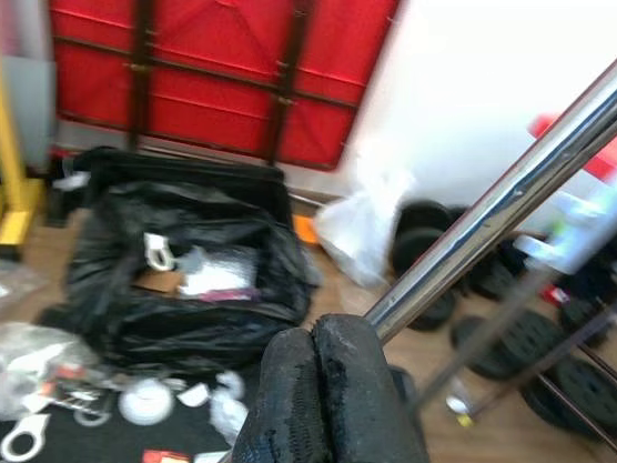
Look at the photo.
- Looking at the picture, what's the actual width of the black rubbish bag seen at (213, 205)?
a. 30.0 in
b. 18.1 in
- b
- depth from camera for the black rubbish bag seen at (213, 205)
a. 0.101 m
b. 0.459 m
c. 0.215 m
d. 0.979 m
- d
